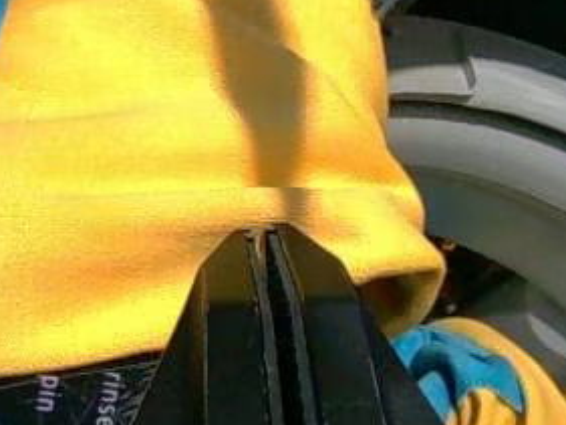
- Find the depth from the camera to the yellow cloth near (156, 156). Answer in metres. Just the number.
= 0.123
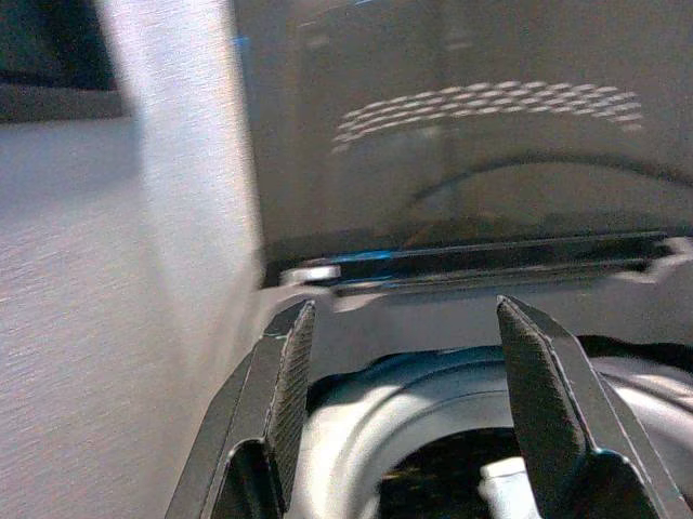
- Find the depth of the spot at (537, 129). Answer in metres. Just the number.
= 0.386
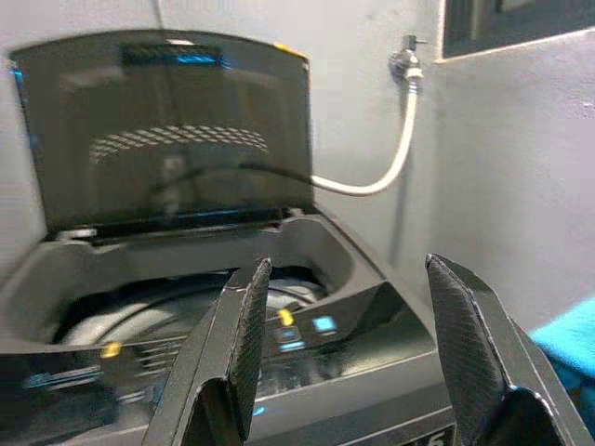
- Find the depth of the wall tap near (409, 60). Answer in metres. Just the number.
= 0.810
